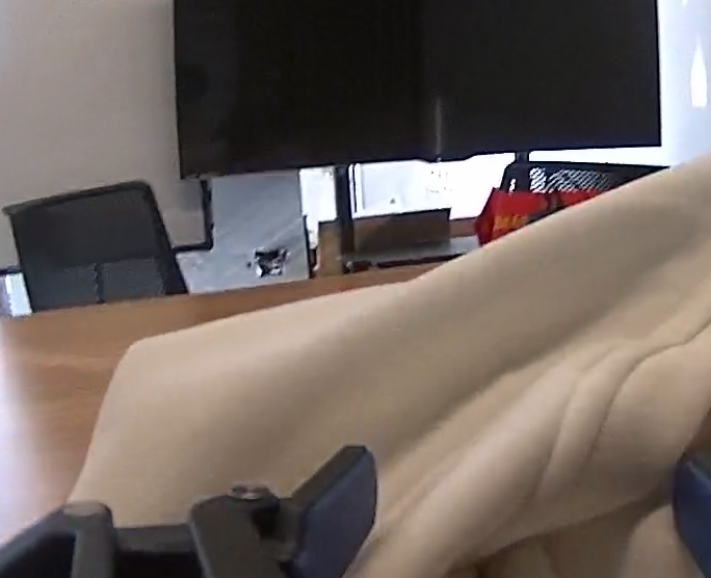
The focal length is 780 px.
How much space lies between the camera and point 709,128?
6.398 ft

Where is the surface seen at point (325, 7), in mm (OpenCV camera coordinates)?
(-77, -567, 1504)

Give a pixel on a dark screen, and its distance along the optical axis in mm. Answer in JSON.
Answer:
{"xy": [416, 14], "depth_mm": 1545}

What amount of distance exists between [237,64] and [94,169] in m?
0.376

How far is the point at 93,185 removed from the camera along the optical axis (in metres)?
1.560

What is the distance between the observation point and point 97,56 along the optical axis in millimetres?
1533

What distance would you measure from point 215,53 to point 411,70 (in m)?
0.409

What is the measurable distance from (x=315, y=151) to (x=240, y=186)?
22.1 cm

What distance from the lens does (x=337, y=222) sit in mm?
1742

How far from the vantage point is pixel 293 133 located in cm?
154.2

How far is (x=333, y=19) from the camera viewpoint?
4.954 ft

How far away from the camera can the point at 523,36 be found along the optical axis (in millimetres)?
1603

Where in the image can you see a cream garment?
(582, 346)

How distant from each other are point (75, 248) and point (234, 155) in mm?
377

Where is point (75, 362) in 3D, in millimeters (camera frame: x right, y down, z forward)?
(-258, 65, 668)

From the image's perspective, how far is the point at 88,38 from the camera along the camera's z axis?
5.002ft
